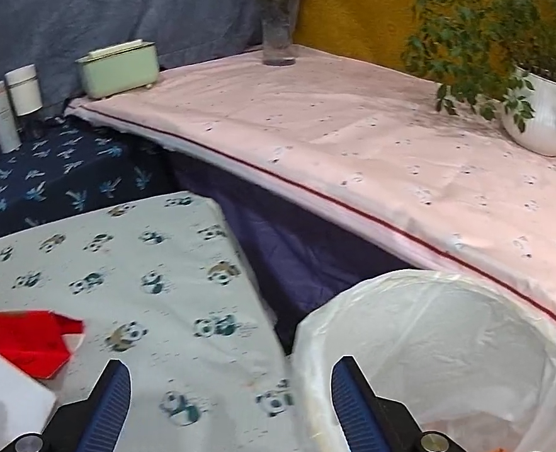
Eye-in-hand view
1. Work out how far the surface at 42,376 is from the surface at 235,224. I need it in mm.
609 millimetres
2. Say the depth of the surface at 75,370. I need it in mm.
274 millimetres
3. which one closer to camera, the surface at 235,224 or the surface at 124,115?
The surface at 124,115
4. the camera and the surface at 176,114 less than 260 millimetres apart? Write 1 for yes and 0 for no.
0
